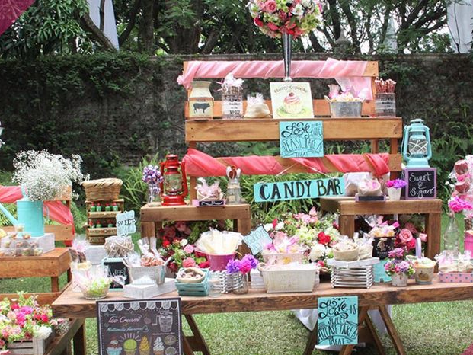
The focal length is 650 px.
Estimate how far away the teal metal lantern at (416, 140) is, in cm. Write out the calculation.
Edge pixels: (417, 118), (416, 168)
Actual size: about 30.4 cm
Apparent size = sqrt((417 - 416)^2 + (168 - 118)^2) = 50 px
Depth = focal length * actual size / apparent size = 650 * 30.4 / 50 = 395.2 cm
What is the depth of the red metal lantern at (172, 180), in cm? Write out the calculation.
Edge pixels: (172, 154), (175, 205)
Actual size: about 29.8 cm
Apparent size = sqrt((175 - 172)^2 + (205 - 154)^2) = 51 px
Depth = focal length * actual size / apparent size = 650 * 29.8 / 51 = 379.8 cm
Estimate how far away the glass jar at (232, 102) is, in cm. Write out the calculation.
Edge pixels: (232, 87), (232, 118)
Actual size: about 18.3 cm
Apparent size = 118 - 87 = 31 px
Depth = focal length * actual size / apparent size = 650 * 18.3 / 31 = 383.7 cm
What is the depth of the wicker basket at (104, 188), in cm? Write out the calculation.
Edge pixels: (82, 185), (122, 184)
Actual size: about 24.7 cm
Apparent size = sqrt((122 - 82)^2 + (185 - 184)^2) = 40 px
Depth = focal length * actual size / apparent size = 650 * 24.7 / 40 = 401.4 cm
